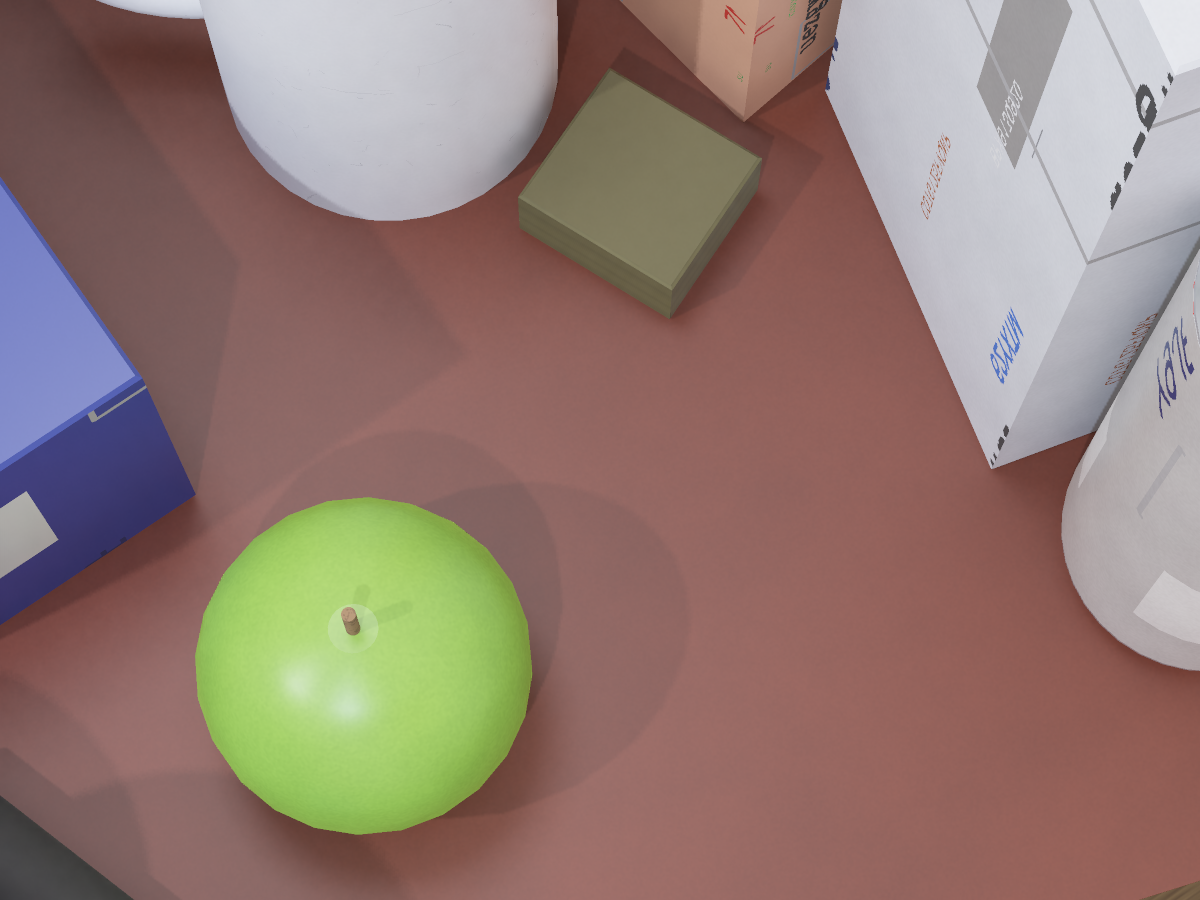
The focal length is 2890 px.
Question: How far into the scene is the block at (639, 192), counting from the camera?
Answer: 55.5 cm

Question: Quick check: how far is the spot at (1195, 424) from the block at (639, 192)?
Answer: 14.7 cm

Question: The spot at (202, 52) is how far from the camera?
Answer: 58.3 cm

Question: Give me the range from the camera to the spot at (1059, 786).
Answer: 53.9 cm

